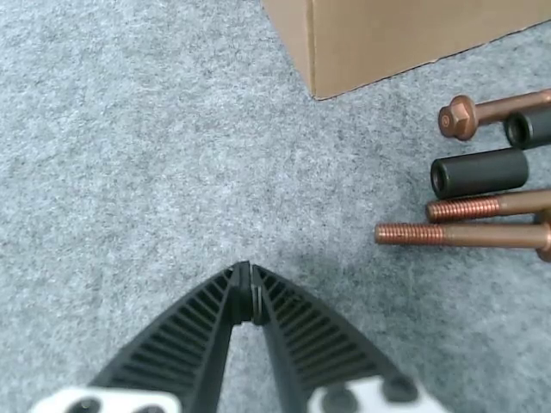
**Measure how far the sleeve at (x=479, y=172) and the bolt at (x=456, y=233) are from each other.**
~2.8 cm

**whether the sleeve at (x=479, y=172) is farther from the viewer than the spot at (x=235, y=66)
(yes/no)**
no

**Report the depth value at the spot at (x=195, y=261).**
~17.7 cm

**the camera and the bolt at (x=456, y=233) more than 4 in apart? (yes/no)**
yes

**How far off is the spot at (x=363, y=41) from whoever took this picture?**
~17.5 cm

